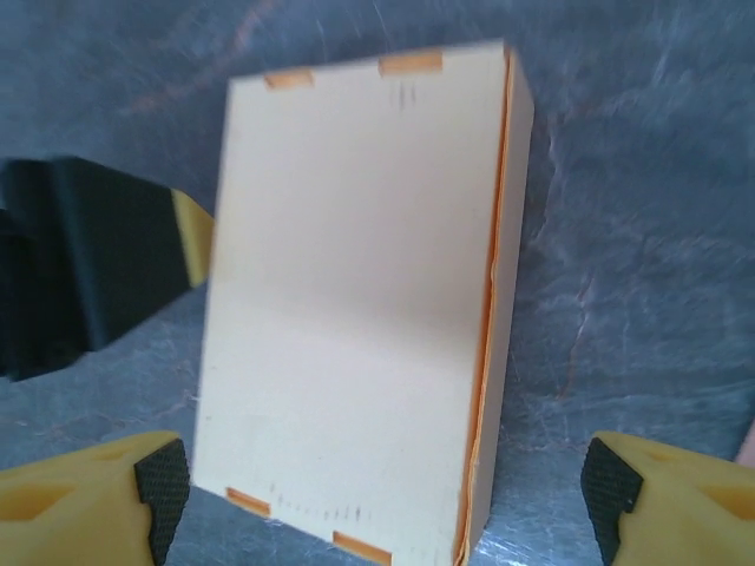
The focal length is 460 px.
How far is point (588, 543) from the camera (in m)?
0.146
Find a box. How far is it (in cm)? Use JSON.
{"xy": [366, 254], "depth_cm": 14.0}
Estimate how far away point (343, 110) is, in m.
0.145
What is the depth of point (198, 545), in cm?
22.7
